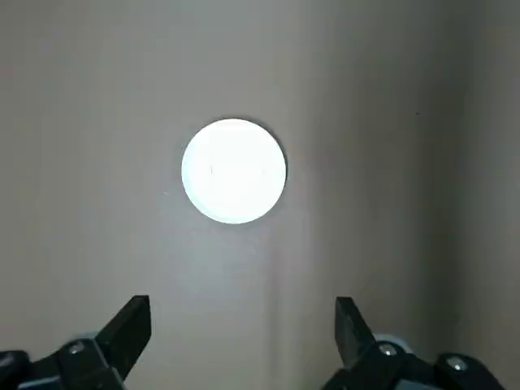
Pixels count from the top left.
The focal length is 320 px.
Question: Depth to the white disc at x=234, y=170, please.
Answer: 57.0 cm.

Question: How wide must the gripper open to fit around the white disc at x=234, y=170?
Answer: 18.8 cm.

